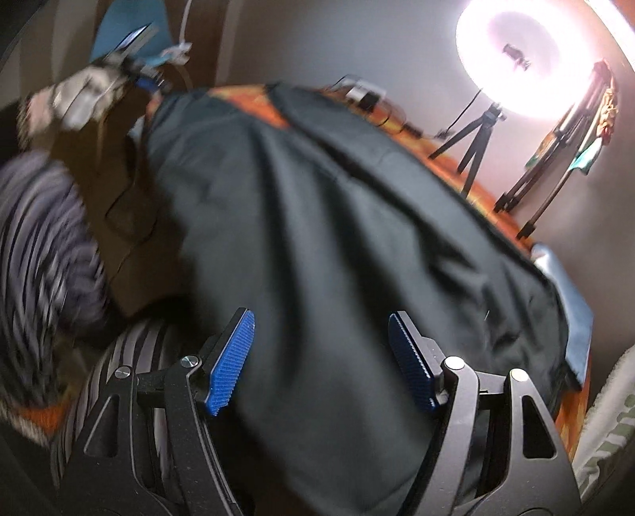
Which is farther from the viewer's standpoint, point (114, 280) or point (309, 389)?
point (114, 280)

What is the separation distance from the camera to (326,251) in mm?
245

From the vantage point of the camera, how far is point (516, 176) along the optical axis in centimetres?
42.3

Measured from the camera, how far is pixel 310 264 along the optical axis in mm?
232

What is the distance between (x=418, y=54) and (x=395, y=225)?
0.56 meters

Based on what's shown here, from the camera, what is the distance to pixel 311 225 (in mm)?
258

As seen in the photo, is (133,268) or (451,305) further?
(133,268)

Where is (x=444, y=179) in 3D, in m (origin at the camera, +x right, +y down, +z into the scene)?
(0.260, -0.145, 0.435)

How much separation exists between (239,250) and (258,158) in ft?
0.52

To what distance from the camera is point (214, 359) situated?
0.07m

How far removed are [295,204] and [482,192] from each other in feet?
1.65

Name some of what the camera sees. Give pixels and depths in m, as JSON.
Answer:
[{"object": "black tripod", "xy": [488, 119], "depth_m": 0.329}]

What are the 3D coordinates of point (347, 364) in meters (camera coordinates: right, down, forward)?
(0.024, 0.092, 0.181)

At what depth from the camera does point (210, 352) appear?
0.08 meters

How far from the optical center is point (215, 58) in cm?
115.6

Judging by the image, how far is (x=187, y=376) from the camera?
0.203 feet

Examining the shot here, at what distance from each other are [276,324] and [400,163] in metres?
0.38

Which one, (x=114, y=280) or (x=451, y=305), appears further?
(x=114, y=280)
